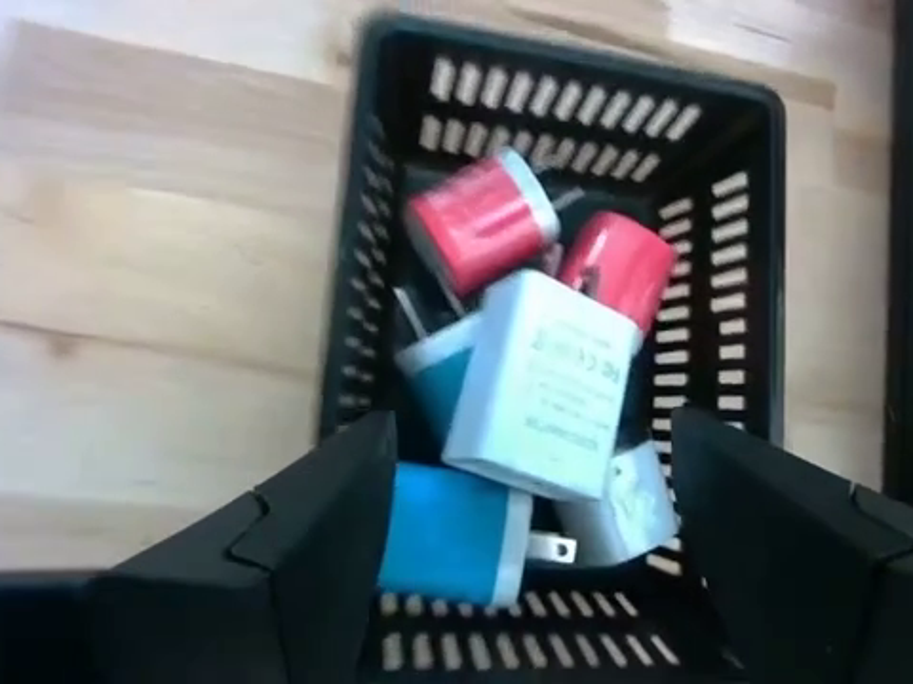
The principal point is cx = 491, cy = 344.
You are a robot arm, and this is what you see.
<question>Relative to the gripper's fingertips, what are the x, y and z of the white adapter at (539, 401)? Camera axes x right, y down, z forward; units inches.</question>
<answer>(0.1, -0.1, 1.5)</answer>
